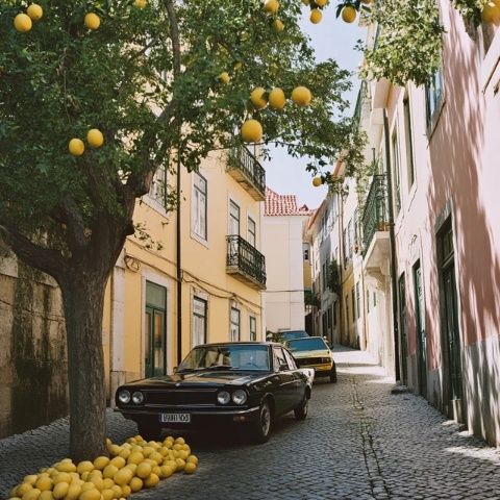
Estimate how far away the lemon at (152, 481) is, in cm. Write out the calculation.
Edges: (157, 475), (146, 487)
Physical size: about 15.3 cm
Size in the image = sqrt((157 - 146)^2 + (487 - 475)^2) = 16 px
Focal length: about 710 px
Depth = focal length * physical size / size in the image = 710 * 15.3 / 16 = 678.9 cm
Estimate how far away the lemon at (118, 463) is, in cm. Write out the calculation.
Edges: (112, 458), (124, 466)
Physical size: about 13.5 cm
Size in the image = sqrt((124 - 112)^2 + (466 - 458)^2) = 14 px
Depth = focal length * physical size / size in the image = 710 * 13.5 / 14 = 684.6 cm
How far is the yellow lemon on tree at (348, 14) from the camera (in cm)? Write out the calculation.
Edges: (348, 5), (348, 23)
Physical size: about 10.2 cm
Size in the image = 23 - 5 = 18 px
Depth = focal length * physical size / size in the image = 710 * 10.2 / 18 = 402.3 cm
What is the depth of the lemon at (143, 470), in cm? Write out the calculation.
Edges: (143, 461), (143, 479)
Physical size: about 16.1 cm
Size in the image = 479 - 461 = 18 px
Depth = focal length * physical size / size in the image = 710 * 16.1 / 18 = 635.1 cm
